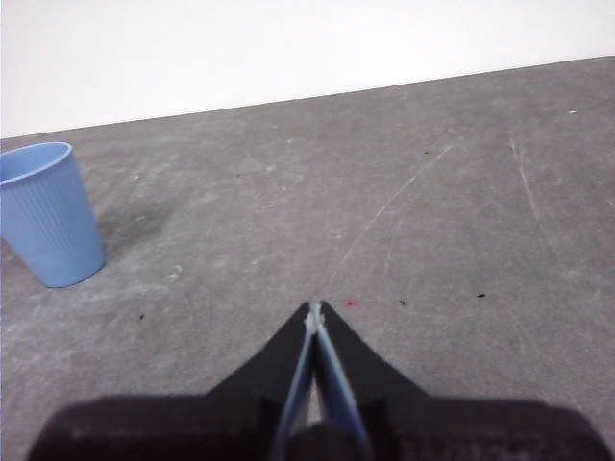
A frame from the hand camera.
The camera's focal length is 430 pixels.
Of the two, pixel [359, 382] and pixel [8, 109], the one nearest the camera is pixel [359, 382].
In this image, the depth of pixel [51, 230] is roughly 34.4 cm.
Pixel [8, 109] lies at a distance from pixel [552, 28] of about 92.7 cm.
